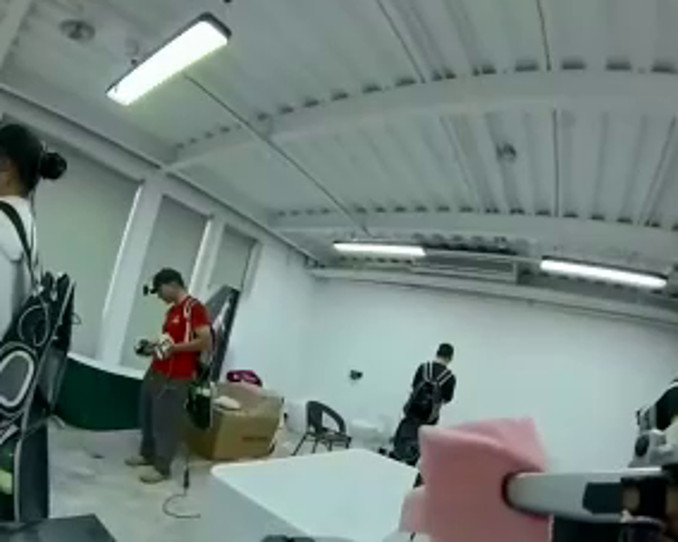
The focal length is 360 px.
**Which has the larger distance to the camera, the point at (118, 294) or the cloth at (476, 485)?**
The point at (118, 294).

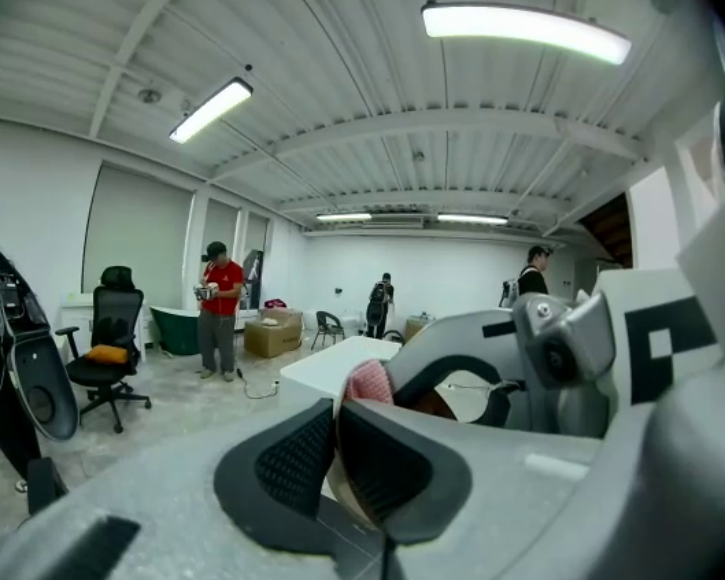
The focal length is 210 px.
**Which has the larger distance to the camera, the point at (463, 376) or the point at (485, 261)?**
The point at (485, 261).

